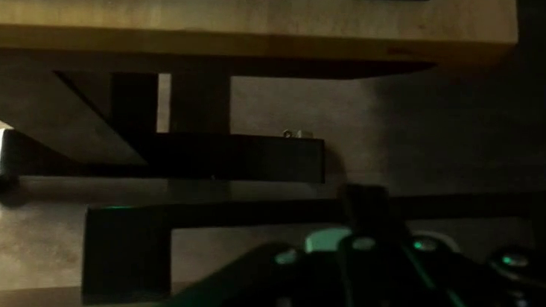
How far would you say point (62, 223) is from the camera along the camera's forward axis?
101.6cm

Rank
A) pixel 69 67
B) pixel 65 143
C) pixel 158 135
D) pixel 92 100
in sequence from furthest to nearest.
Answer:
pixel 158 135, pixel 65 143, pixel 92 100, pixel 69 67

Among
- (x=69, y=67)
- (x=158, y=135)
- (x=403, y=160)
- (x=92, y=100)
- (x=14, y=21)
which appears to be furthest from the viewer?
(x=403, y=160)

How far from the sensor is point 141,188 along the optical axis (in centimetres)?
104.6

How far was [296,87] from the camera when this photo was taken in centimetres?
116.0

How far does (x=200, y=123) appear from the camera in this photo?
3.706ft

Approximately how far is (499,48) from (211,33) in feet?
0.518

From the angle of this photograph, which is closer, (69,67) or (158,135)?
(69,67)

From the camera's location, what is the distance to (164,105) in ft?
3.734

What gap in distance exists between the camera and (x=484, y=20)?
297 mm

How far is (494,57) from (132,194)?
0.839m

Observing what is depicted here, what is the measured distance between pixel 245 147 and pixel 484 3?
0.688 meters

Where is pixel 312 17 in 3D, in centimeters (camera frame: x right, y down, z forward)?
(2.0, -6.9, 28.1)

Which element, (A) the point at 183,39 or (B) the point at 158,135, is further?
(B) the point at 158,135

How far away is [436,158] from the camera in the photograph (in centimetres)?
115.7

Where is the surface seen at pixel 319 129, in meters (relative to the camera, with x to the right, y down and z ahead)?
(0.096, -0.051, 1.147)

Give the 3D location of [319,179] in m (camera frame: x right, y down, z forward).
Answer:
(0.082, 0.047, 0.976)

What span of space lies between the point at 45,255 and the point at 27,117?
563 mm

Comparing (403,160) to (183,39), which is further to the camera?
(403,160)

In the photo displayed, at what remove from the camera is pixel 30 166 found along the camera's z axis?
36.82 inches

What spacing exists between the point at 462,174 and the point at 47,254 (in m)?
0.843

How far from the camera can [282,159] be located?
97.0cm
